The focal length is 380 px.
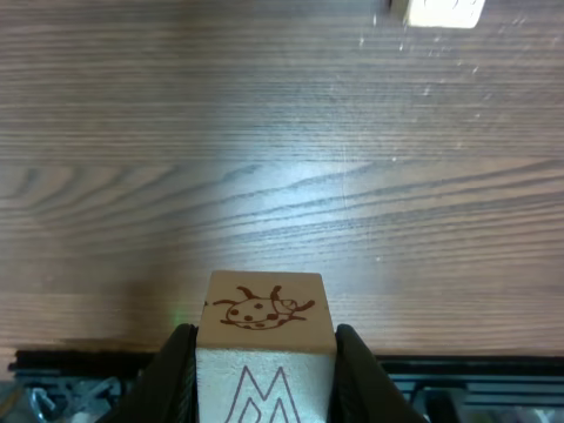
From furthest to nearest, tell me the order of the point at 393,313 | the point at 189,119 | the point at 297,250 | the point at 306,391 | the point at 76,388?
the point at 76,388 > the point at 393,313 > the point at 297,250 > the point at 189,119 > the point at 306,391

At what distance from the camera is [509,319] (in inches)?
12.85

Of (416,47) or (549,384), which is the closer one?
(416,47)

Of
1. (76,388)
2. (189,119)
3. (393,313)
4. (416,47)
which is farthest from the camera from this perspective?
(76,388)

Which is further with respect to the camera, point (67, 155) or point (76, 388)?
point (76, 388)

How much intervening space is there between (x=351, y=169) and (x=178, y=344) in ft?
0.59

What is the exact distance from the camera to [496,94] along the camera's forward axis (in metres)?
0.21

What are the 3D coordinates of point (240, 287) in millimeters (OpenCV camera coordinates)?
(-11, 20, 101)

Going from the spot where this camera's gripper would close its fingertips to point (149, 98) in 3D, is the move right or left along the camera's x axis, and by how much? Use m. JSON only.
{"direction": "left", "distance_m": 0.066}

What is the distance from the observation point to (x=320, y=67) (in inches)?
7.87

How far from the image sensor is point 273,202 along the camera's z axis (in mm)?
251

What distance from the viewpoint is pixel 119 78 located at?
199 mm

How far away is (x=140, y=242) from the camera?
27.1 cm

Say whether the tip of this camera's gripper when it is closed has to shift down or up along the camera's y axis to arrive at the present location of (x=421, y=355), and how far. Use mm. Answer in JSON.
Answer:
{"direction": "down", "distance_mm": 98}

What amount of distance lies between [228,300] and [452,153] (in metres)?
0.19

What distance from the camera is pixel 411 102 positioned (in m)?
0.21

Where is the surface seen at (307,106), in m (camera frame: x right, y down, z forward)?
(0.014, -0.058, 0.212)

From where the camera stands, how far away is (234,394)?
84 millimetres

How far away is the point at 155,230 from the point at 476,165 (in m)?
0.21

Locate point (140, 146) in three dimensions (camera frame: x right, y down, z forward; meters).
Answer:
(-0.085, -0.039, 0.225)

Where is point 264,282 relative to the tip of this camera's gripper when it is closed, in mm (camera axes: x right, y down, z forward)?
(3, -15, 9)

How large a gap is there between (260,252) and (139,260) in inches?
3.63

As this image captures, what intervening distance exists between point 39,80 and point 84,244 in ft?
0.40

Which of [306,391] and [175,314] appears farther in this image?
[175,314]

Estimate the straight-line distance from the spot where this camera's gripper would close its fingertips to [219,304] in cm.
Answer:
1.3

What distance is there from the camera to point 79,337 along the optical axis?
1.121 ft

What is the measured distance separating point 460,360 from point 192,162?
0.30 meters
